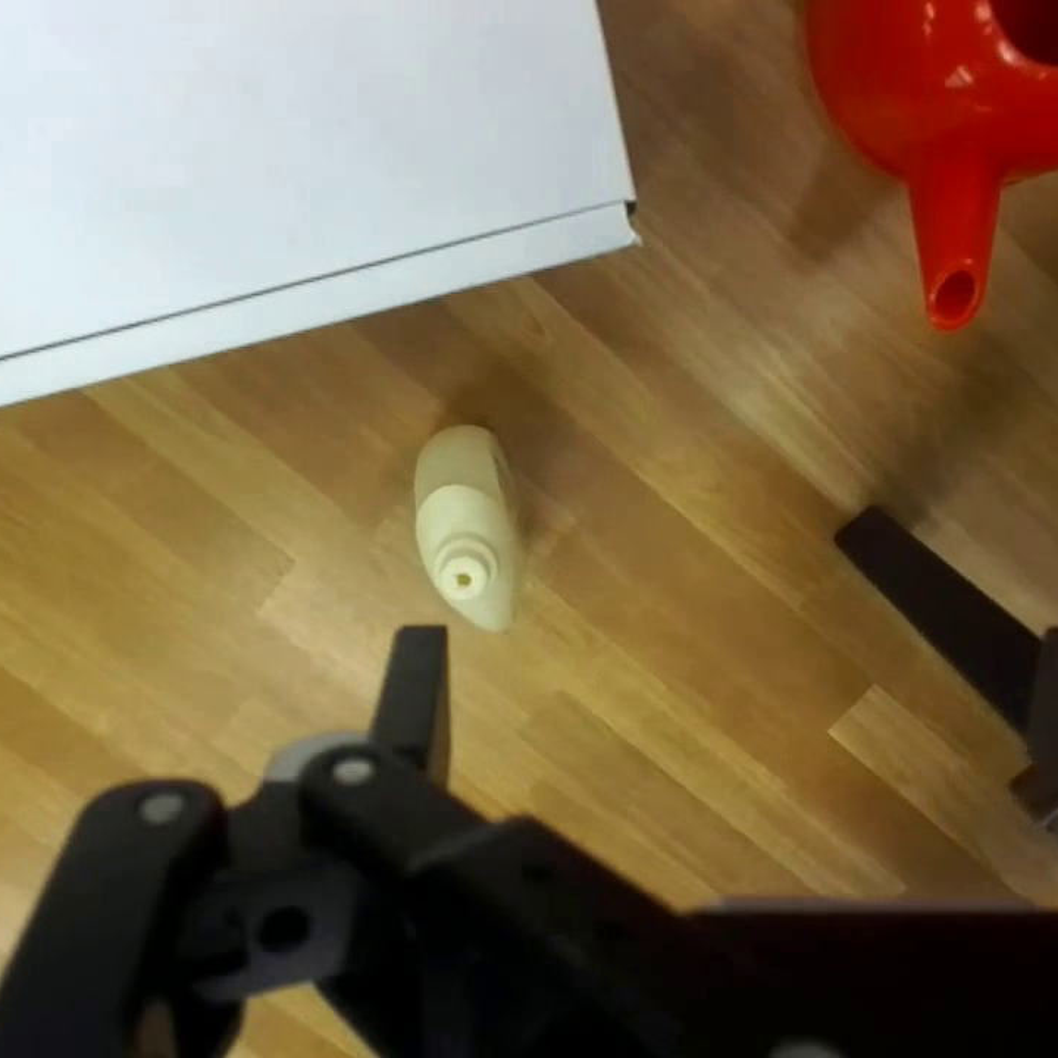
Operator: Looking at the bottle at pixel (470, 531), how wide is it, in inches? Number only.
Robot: 1.2
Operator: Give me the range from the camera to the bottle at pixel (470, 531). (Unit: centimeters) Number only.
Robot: 30.5
